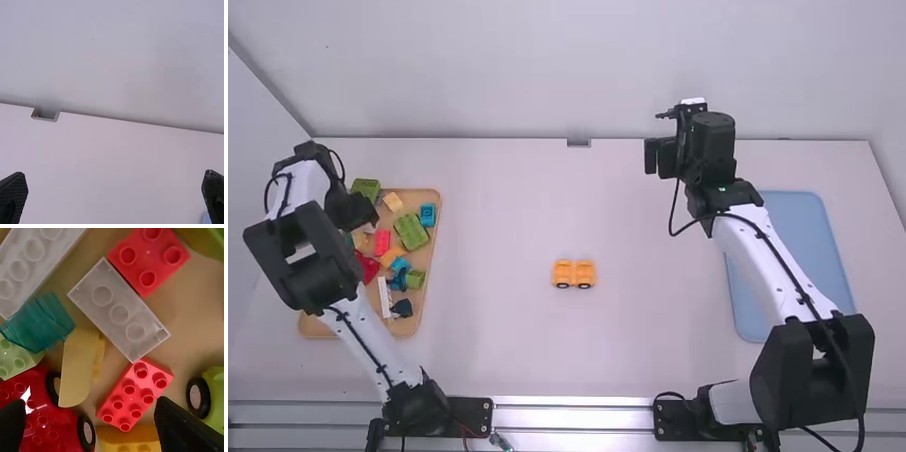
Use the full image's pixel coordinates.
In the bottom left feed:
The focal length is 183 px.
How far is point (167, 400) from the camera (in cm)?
8.4
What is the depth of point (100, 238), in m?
0.113
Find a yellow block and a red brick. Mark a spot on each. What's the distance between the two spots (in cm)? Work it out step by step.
Yellow block: pixel (130, 439), depth ≈ 15.0 cm
Red brick: pixel (134, 393), depth ≈ 13.9 cm
Offset in the image plane ≈ 4.1 cm
Depth offset = 15.0 − 13.9 = 1.1 cm
Straight-line distance = √(offset in the image plane² + depth offset²) = √(4.1² + 1.1²) = 4.2 cm
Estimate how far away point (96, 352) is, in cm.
11.4
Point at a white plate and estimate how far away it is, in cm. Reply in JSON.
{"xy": [119, 312], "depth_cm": 11.7}
